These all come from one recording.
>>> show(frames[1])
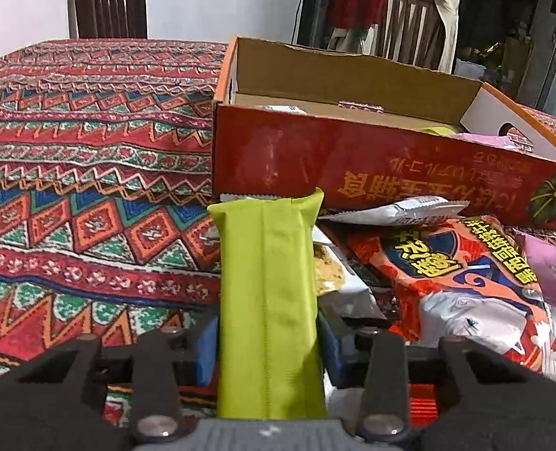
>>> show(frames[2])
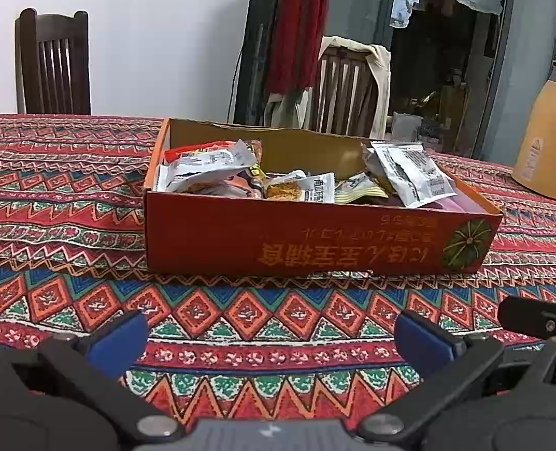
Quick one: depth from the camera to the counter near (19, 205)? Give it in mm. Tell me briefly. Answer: That's 348 mm.
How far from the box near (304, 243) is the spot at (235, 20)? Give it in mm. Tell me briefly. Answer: I get 1839 mm.
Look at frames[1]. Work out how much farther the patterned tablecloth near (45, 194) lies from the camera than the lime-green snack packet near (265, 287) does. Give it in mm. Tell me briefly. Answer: By about 104 mm.
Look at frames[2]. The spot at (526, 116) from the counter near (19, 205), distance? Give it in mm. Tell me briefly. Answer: I'd say 2983 mm.
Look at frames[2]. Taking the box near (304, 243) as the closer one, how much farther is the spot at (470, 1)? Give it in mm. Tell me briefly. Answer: 2223 mm behind.
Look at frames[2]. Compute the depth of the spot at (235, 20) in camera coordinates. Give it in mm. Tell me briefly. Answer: I'd estimate 1781 mm.
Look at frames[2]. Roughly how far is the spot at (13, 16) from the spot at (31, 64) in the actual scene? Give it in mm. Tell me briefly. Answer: approx 133 mm
